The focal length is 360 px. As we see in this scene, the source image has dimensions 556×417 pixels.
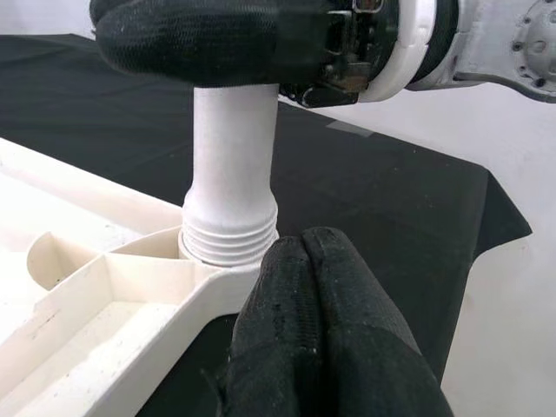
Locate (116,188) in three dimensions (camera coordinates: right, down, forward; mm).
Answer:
(-112, -14, 239)

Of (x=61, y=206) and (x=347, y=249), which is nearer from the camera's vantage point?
(x=347, y=249)

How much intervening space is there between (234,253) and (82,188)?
136 millimetres

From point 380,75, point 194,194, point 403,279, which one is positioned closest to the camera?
point 380,75

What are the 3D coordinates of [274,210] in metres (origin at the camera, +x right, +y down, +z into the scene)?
(-0.004, 0.001, 0.204)

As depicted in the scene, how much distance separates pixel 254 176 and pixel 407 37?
0.09 metres

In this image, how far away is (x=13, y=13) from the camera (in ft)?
2.77

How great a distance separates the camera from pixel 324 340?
6.1 centimetres

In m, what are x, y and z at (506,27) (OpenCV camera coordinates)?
(0.092, -0.074, 0.141)

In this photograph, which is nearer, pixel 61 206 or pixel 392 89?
pixel 392 89

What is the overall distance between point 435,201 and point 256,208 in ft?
0.86

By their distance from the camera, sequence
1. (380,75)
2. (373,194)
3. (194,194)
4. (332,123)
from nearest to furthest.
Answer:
(380,75) < (194,194) < (373,194) < (332,123)

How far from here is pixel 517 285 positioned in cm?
53.1

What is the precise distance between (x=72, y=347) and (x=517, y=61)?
9.76 inches

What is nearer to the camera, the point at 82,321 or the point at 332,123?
the point at 82,321

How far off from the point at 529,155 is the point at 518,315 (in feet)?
0.86

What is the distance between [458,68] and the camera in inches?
5.98

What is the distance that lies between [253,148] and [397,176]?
0.946 feet

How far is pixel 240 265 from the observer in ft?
0.66

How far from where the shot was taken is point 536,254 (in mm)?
500

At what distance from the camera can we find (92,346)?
0.587 feet

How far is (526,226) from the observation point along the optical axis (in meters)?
0.42

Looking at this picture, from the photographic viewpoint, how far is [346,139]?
1.590 feet
